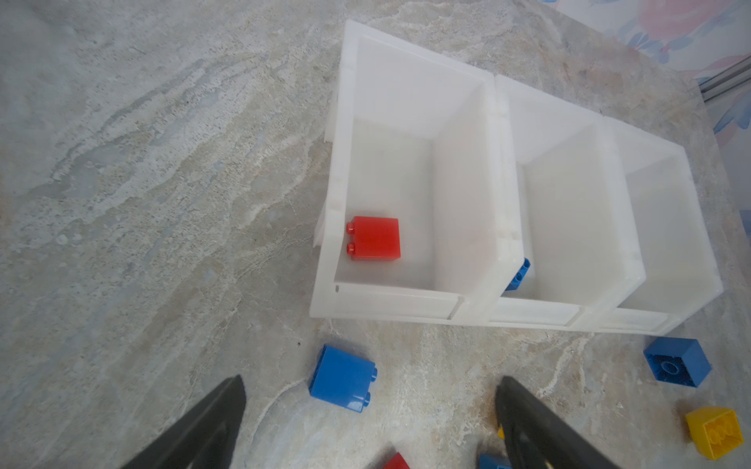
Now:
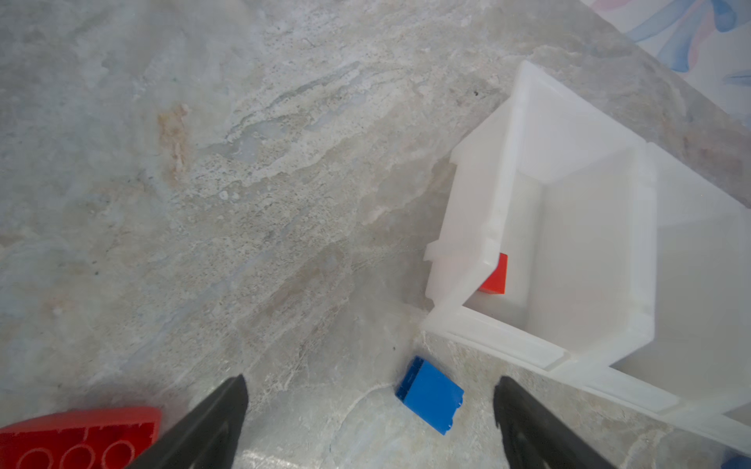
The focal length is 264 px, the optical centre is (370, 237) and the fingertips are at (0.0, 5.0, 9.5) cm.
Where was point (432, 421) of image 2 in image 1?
[346, 403]
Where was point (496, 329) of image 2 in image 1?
[386, 295]
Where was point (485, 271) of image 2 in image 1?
[335, 243]
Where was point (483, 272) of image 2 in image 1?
[333, 244]
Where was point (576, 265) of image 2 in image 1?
[459, 210]
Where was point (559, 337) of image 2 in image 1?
[455, 284]
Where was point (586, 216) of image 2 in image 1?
[460, 161]
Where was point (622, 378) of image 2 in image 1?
[520, 304]
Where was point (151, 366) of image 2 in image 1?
[6, 449]
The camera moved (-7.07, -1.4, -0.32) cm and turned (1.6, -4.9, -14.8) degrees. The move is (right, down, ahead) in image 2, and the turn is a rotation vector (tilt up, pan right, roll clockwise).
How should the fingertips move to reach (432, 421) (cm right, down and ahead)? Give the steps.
Match in image 1: (346, 403)
Lens distortion: small
With the camera's turn undone = (346, 403) rotated by (-1.6, 4.9, 14.8) degrees = (325, 403)
Shift in x = 325 - 432 = -107 px
Pixels from centre = 325 - 370 = -45 px
Depth = (focal length * move right - pixels from centre * move ahead) / shift = (264 * (-7.07) - (-45) * (-0.32)) / (-107) = (-1866.48 - 14.4) / (-107) = -1880.88 / (-107) = 17.6 cm
Right of the camera ~ 4.2 cm
Down from the camera ~ 11.6 cm
Offset = (right, down, depth) - fingertips = (4.2, 11.6, 17.6) - (0.0, 5.0, 9.5) = (4.2, 6.6, 8.1) cm
Between the fingers? no
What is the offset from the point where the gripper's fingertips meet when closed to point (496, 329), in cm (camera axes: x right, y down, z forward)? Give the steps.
Match in image 1: (386, 295)
Lens distortion: small
With the camera's turn undone = (386, 295) rotated by (-1.6, 4.9, 14.8) degrees = (392, 308)
Shift in x = 392 - 496 = -104 px
Pixels from centre = 392 - 370 = 22 px
Depth = (focal length * move right - pixels from centre * move ahead) / shift = (264 * (-7.07) - 22 * (-0.32)) / (-104) = (-1866.48 - (-7.04)) / (-104) = -1859.44 / (-104) = 17.9 cm
Right of the camera ~ 8.5 cm
Down from the camera ~ 5.9 cm
Offset = (right, down, depth) - fingertips = (8.5, 5.9, 17.9) - (0.0, 5.0, 9.5) = (8.5, 0.9, 8.4) cm
Between the fingers? no
